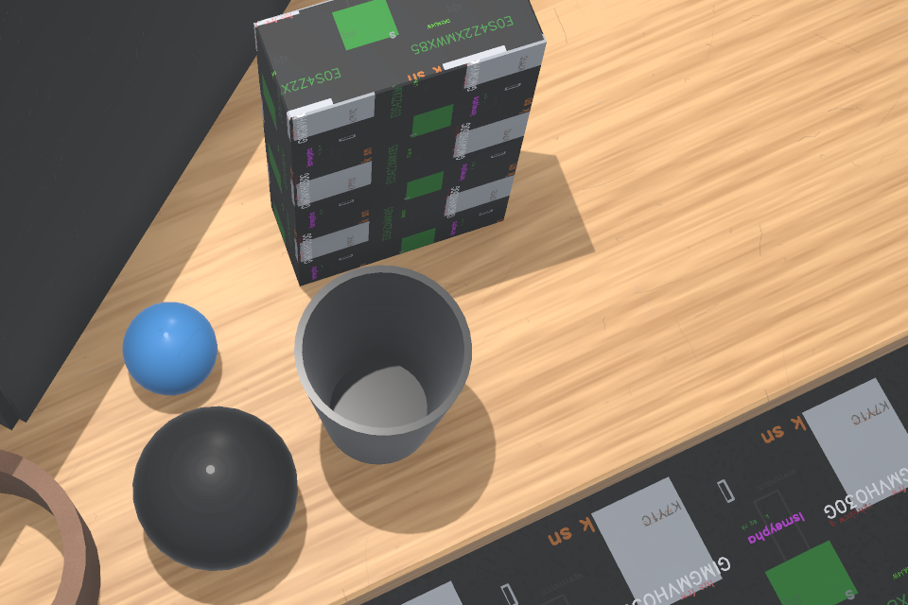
What's the distance between the cup at (x=382, y=359) and the surface at (x=197, y=496)? Answer: approximately 11.9 cm
What is the depth value of the box at (x=392, y=123)? Answer: approximately 67.1 cm
How far off is the cup at (x=382, y=359) from whoever took this picture? Answer: approximately 79.3 cm
Estimate the camera's range to the ball at (x=169, y=348). Answer: approximately 75.4 cm
How far is the ball at (x=169, y=348) located from the box at (x=392, y=123)? Answer: approximately 15.2 cm
Given the surface at (x=586, y=94) and the surface at (x=160, y=545), return the one farther from the camera. Answer: the surface at (x=586, y=94)
I want to know how far the surface at (x=197, y=496) is from the camera. Answer: approximately 71.0 cm
